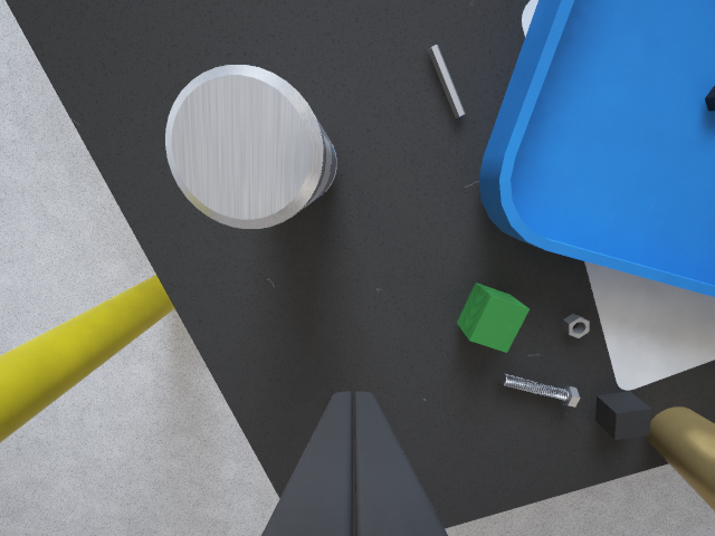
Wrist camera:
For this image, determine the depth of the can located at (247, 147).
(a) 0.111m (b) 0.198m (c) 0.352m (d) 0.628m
a
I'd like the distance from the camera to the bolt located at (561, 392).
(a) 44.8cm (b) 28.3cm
b
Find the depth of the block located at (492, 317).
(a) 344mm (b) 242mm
b
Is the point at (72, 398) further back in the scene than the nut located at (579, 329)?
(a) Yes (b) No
a
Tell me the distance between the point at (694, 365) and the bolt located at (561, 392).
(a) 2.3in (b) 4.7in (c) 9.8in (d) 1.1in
b
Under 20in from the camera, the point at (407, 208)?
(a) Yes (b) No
a
